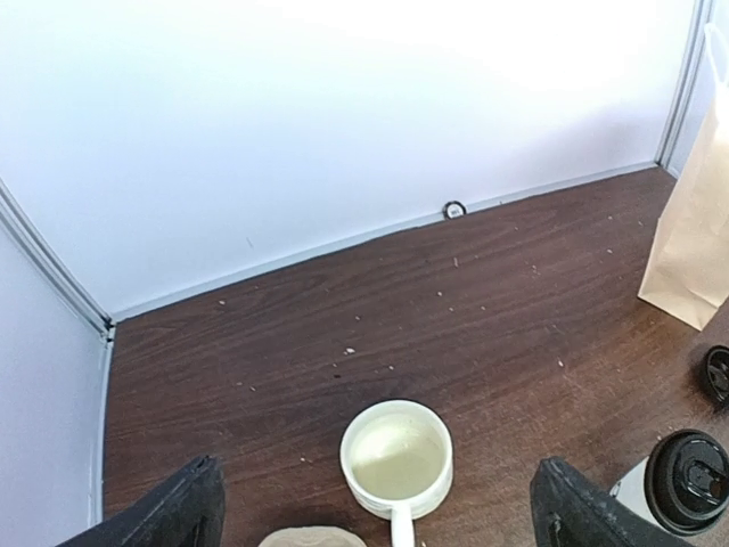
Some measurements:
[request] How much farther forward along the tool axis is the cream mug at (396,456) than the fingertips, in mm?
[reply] 192
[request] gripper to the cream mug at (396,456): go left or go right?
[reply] right
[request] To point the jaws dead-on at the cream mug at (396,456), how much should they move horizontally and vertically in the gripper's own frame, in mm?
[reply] right: 19 and down: 216
